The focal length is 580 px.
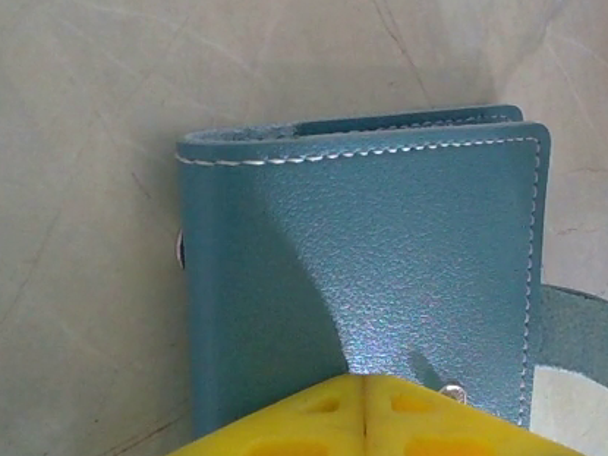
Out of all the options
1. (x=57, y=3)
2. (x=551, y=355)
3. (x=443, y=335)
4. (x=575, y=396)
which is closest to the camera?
(x=57, y=3)

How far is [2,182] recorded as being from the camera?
71 mm

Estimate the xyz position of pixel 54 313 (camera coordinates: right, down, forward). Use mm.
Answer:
(-32, 11, 78)

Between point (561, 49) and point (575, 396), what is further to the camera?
point (575, 396)

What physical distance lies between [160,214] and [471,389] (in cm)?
6.8

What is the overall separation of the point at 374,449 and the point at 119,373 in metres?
0.038

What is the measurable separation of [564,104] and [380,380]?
0.093 m

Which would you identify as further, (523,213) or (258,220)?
(523,213)

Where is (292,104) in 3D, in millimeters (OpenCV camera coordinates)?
(-2, -20, 92)

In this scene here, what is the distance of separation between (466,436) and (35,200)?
0.197ft

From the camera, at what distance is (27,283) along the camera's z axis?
75mm

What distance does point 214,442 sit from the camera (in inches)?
2.83

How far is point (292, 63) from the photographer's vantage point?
0.090m

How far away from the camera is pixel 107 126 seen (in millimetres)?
76

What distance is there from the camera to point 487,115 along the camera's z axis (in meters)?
0.116

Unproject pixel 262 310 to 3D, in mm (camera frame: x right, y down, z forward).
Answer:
(-5, 11, 81)

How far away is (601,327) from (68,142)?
0.108 meters

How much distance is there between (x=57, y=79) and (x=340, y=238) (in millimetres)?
42

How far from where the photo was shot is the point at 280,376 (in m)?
0.085

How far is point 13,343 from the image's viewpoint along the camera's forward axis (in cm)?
7.6

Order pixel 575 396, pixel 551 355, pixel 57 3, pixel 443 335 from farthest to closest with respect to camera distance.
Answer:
pixel 575 396 > pixel 551 355 > pixel 443 335 > pixel 57 3

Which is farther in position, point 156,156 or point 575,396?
point 575,396

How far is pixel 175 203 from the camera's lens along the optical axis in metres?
0.084
